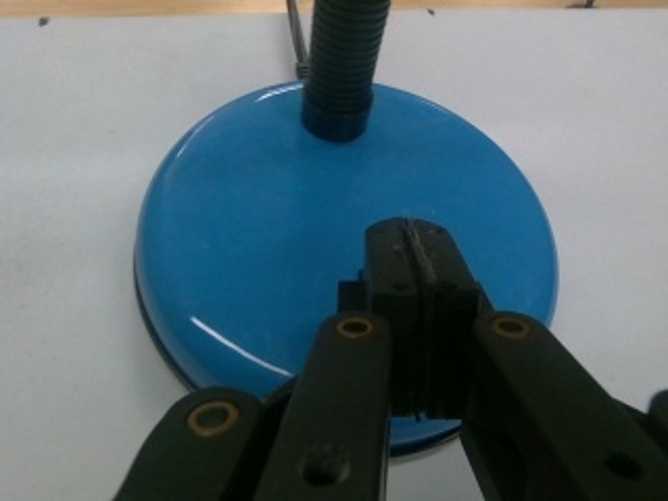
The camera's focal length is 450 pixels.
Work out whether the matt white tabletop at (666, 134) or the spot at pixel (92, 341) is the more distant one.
The matt white tabletop at (666, 134)
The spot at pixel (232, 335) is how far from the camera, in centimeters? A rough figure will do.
12 cm
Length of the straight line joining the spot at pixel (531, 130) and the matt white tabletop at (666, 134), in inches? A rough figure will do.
3 in
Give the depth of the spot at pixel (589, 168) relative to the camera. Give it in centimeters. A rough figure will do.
20 cm
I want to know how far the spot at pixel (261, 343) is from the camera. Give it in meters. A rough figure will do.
0.12 m
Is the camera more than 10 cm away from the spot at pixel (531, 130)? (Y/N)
Y
